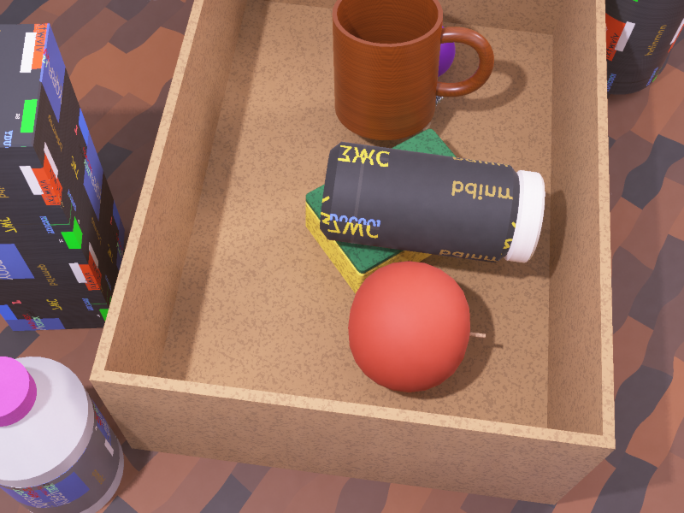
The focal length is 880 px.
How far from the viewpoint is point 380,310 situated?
509 millimetres

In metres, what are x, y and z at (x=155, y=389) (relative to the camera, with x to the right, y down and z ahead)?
(-0.092, 0.066, 0.438)

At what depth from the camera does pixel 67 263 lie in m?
0.500

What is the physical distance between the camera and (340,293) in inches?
23.41

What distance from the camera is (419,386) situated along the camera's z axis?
0.521 m

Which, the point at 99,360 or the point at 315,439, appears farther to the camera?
the point at 315,439

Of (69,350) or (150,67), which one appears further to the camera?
(150,67)

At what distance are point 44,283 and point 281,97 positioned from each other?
0.242 m

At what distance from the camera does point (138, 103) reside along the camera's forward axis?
668 millimetres

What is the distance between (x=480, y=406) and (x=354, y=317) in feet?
0.347

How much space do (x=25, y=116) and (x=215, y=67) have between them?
0.769 ft

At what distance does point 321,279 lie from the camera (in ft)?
1.966

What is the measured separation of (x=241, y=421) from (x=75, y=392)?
86 mm

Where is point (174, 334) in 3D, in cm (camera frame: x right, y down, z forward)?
(-10.9, 5.1, 57.6)

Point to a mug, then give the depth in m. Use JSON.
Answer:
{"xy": [396, 73], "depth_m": 0.567}

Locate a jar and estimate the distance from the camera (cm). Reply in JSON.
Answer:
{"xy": [431, 203], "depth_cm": 51.9}

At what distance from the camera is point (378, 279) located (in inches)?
20.60

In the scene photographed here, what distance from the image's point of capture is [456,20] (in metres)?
0.709
